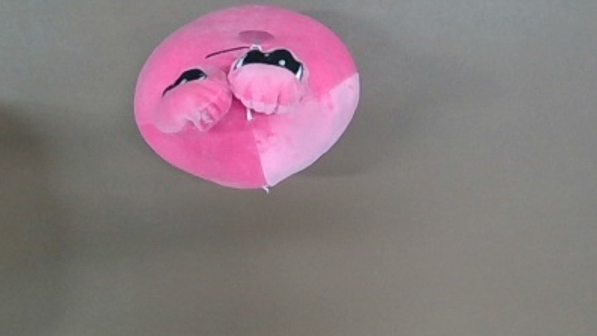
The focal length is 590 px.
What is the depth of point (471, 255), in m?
0.60
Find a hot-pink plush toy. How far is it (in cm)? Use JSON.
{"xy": [247, 94], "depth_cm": 39.2}
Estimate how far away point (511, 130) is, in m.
0.58
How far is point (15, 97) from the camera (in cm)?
57.7
